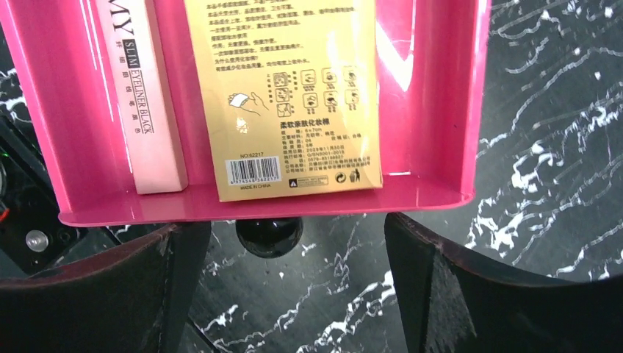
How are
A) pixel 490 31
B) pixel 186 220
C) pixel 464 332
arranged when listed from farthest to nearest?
pixel 490 31, pixel 186 220, pixel 464 332

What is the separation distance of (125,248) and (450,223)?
25.8cm

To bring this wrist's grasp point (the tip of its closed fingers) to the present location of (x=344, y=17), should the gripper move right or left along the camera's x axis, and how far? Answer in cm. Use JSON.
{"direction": "right", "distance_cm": 1.9}

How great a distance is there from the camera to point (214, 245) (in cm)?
28.9

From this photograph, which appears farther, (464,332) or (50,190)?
(50,190)

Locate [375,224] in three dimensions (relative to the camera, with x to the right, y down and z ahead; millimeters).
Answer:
(56, 40, 283)

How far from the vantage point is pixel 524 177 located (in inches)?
10.76

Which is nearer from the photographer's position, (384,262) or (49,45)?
(49,45)

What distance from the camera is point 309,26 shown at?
0.363 ft

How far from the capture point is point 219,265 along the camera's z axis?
0.957 ft

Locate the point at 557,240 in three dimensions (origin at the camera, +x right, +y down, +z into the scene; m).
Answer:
(0.218, 0.054, 0.281)

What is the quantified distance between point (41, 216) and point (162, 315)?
0.27 meters

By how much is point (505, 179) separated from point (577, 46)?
0.12 metres

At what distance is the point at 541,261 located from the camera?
284 millimetres

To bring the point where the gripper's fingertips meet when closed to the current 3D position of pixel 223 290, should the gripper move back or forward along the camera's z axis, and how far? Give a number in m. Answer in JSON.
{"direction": "forward", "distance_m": 0.146}

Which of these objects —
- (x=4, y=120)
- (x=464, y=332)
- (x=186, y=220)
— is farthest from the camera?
(x=4, y=120)

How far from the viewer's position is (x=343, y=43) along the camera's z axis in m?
0.11

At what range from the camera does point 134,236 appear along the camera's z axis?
0.953 ft

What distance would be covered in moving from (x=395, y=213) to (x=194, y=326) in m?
0.26

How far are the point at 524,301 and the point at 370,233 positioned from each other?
0.23 m

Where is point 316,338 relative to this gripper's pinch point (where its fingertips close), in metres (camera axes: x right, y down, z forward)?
(0.012, 0.133, 0.151)

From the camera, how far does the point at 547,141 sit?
268 mm

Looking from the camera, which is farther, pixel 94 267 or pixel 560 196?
pixel 560 196

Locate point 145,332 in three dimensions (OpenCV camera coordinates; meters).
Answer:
(-0.049, 0.044, 0.092)

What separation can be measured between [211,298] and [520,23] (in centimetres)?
35.8

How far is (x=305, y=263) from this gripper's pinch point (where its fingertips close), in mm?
152

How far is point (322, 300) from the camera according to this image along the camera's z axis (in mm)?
294
